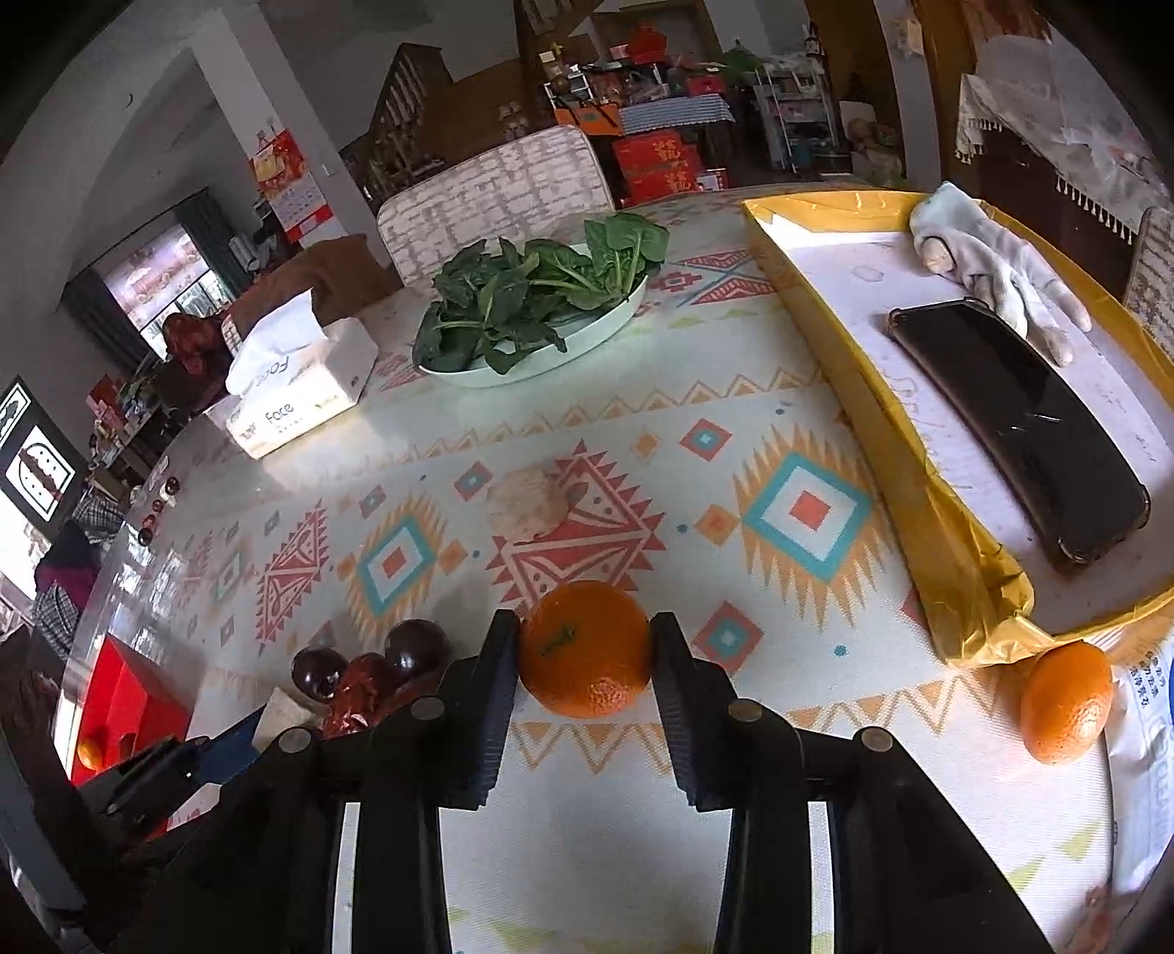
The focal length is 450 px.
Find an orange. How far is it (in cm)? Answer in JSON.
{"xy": [585, 650], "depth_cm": 10.0}
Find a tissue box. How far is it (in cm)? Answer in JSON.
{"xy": [328, 382], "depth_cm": 30.5}
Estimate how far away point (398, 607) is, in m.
0.185
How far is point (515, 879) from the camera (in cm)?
10.2
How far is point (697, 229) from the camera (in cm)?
34.0
